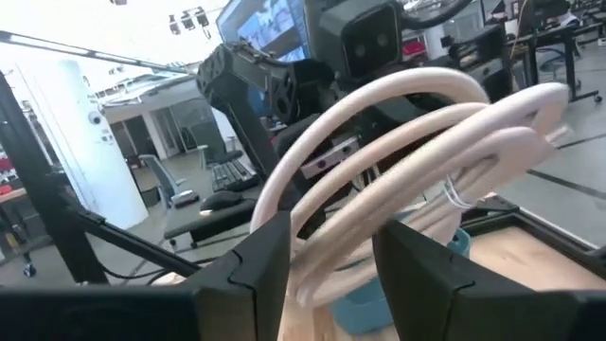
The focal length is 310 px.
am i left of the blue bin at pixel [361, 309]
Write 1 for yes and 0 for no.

1

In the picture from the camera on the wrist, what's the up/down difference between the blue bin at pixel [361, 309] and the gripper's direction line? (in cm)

22.2 centimeters down

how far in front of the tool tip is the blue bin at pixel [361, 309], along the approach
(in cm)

Around 18.8 centimeters

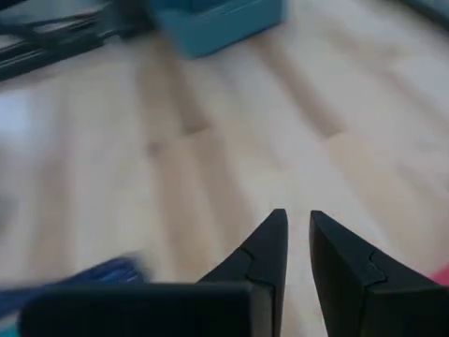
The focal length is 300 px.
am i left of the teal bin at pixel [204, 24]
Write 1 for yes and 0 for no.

0

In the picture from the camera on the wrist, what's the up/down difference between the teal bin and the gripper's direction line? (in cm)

9.7 centimeters up

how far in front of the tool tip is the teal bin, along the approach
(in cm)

Around 34.8 centimeters

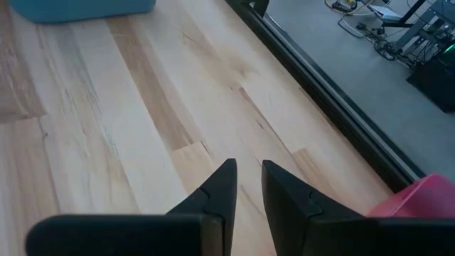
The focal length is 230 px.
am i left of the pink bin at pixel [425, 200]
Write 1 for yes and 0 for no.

1

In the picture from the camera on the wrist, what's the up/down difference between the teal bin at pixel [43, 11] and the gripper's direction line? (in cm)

9.3 centimeters up

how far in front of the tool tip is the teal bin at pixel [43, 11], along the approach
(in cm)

Around 21.1 centimeters

